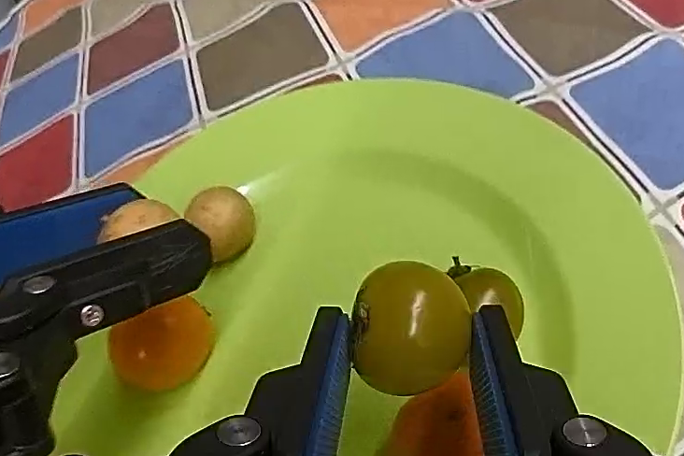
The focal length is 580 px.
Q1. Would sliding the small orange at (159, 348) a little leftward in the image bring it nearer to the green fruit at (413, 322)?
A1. no

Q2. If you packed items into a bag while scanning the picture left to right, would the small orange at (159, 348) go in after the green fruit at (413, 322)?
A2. no

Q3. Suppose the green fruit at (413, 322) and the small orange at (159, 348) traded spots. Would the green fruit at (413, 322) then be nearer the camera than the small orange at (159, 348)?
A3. no

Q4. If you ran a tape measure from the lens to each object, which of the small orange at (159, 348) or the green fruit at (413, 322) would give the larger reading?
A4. the small orange

